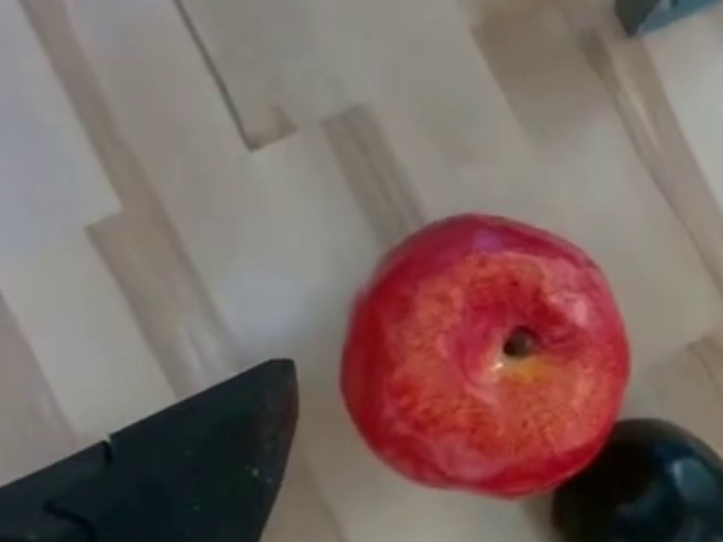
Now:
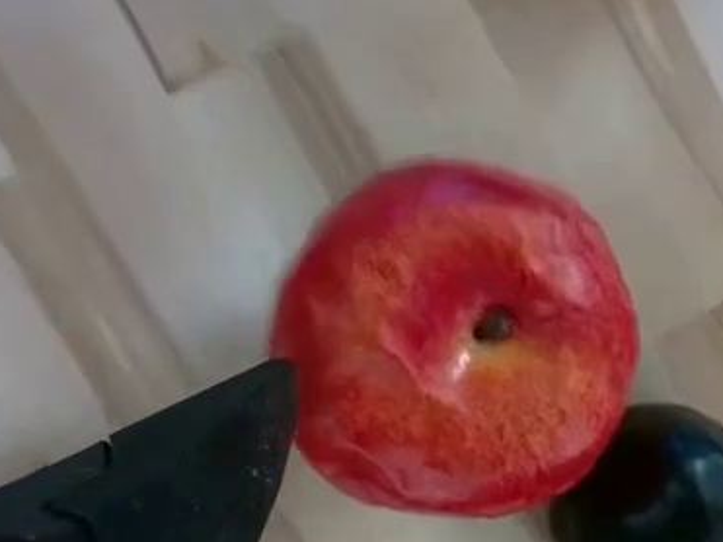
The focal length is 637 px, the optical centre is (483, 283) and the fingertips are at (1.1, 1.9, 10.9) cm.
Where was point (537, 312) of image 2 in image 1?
[554, 334]
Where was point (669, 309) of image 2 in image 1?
[655, 341]
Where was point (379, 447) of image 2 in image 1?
[431, 433]
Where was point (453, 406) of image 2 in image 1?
[489, 403]
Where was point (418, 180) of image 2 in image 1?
[466, 229]
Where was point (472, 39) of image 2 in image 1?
[499, 113]
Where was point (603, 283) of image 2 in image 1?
[604, 315]
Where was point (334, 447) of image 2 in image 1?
[395, 434]
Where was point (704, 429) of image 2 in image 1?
[683, 439]
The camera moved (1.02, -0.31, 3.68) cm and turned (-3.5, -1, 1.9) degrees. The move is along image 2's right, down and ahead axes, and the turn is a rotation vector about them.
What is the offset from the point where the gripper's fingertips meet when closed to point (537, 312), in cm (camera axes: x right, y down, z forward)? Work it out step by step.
Same point in image 1: (554, 334)
Lens distortion: small
With the camera's turn undone = (554, 334) rotated by (3.5, 1, -1.9) degrees = (566, 292)
Disparity in x = 566 - 537 = 29 px
Pixels from centre = 566 - 483 = 83 px
Depth = (focal length × move right - pixels from centre × move ahead) / disparity = (637 × 1.02 - 83 × 3.68) / 29 = (649.74 - 305.44) / 29 = 344.3 / 29 = 11.9 cm
Right of the camera = (x - centre x) × depth / focal length = (537 - 483) × 11.9 / 637 = 1.0 cm
Down from the camera = (y - centre y) × depth / focal length = (312 - 283) × 11.9 / 637 = 0.5 cm
From the fingertips = (right, down, depth) - fingertips = (1.0, 0.5, 11.9) - (1.1, 1.9, 10.9) = (-0.1, -1.4, 1.0) cm
Between the fingers? maybe
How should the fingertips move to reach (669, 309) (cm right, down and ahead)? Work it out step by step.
Same point in image 1: (655, 341)
Lens distortion: small
With the camera's turn undone = (655, 341) rotated by (3.5, 1, -1.9) degrees = (668, 296)
Disparity in y = 296 - 309 = -13 px
Pixels from centre = 296 - 283 = 13 px
Depth = (focal length × move down - pixels from centre × move ahead) / disparity = (637 × (-0.31) - 13 × 3.68) / (-13) = (-197.47 - 47.84) / (-13) = -245.31 / (-13) = 18.9 cm
Right of the camera = (x - centre x) × depth / focal length = (669 - 483) × 18.9 / 637 = 5.5 cm
Down from the camera = (y - centre y) × depth / focal length = (309 - 283) × 18.9 / 637 = 0.8 cm
From the fingertips = (right, down, depth) - fingertips = (5.5, 0.8, 18.9) - (1.1, 1.9, 10.9) = (4.4, -1.1, 8.0) cm
Between the fingers? no
